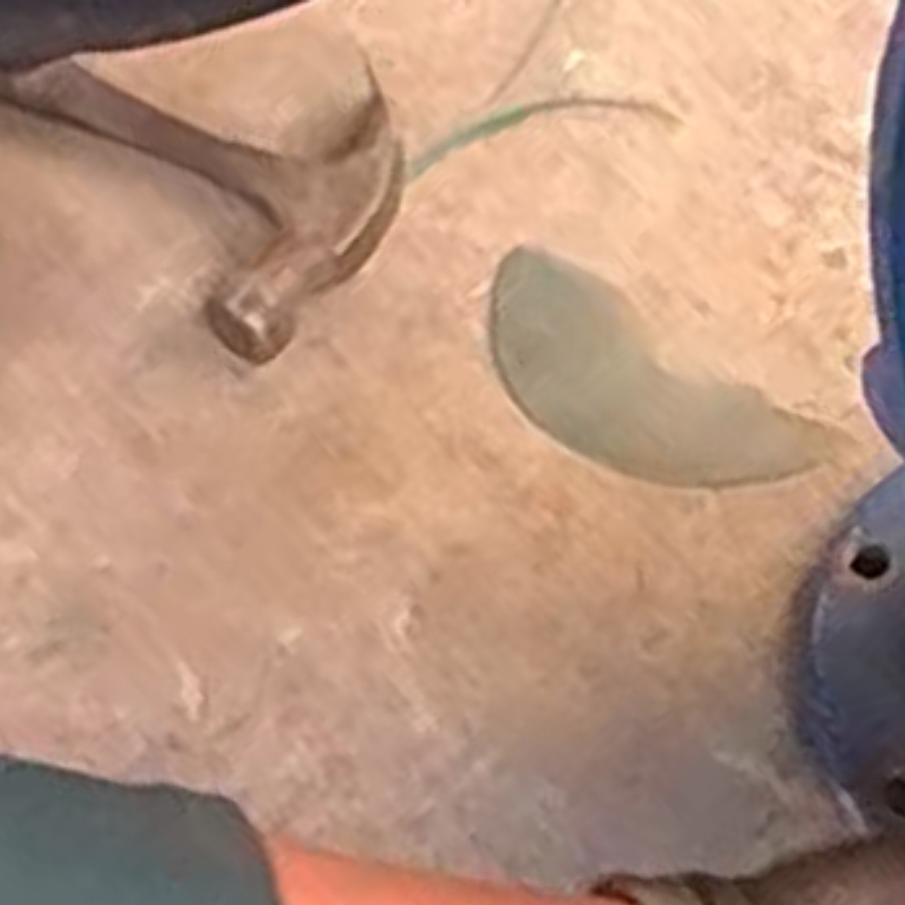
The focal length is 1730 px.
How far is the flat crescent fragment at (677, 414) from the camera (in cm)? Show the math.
Edges: (502, 256), (820, 465)
Actual size ≈ 14.1 cm
Size in pixels = sqrt((820 - 502)^2 + (465 - 256)^2) = 381 px
Depth = focal length * actual size / size in pixels = 1730 * 14.1 / 381 = 64.0 cm
